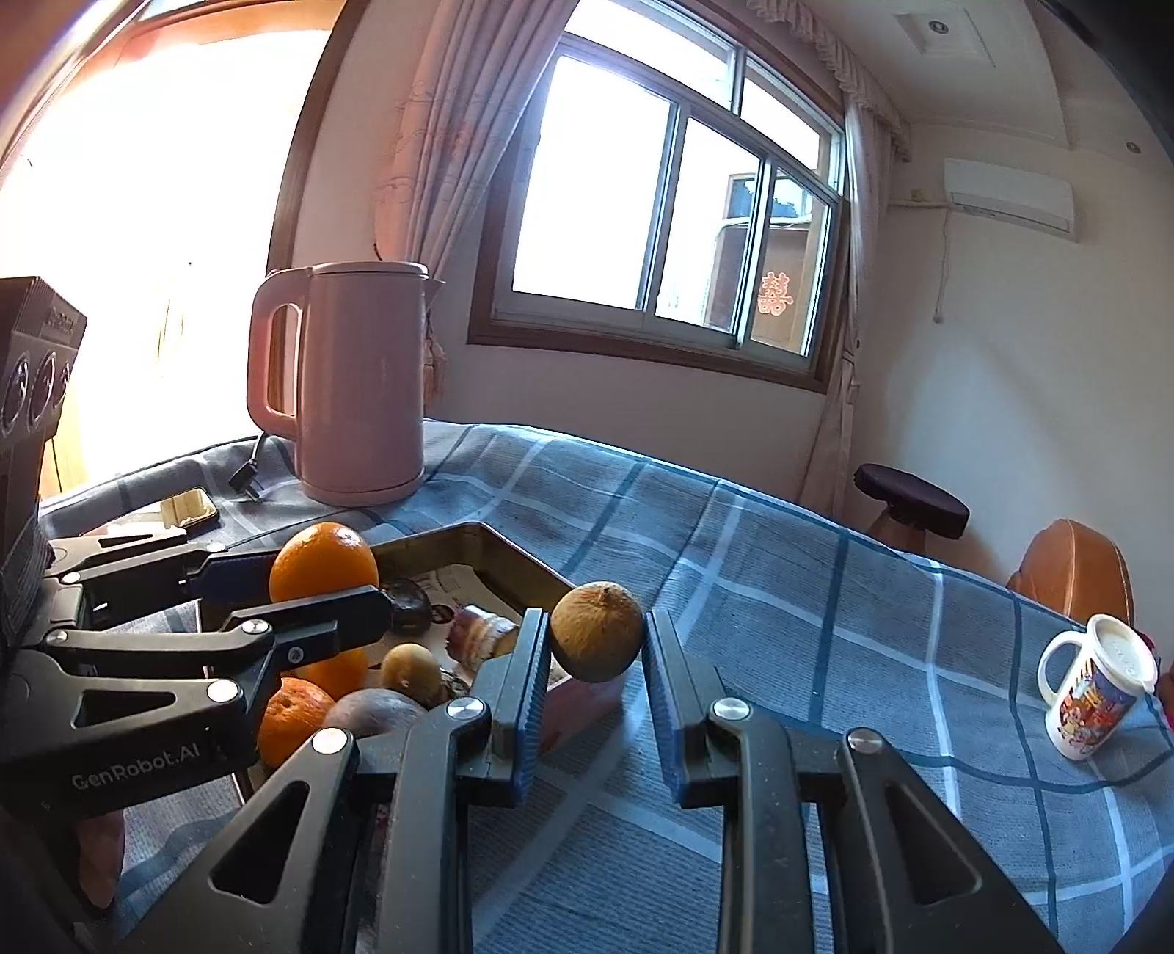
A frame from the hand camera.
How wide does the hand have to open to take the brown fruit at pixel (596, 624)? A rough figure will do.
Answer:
about 2 cm
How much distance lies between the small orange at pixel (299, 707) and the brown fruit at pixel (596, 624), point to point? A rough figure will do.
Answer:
about 14 cm
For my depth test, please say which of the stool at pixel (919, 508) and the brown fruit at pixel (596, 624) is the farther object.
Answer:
the stool
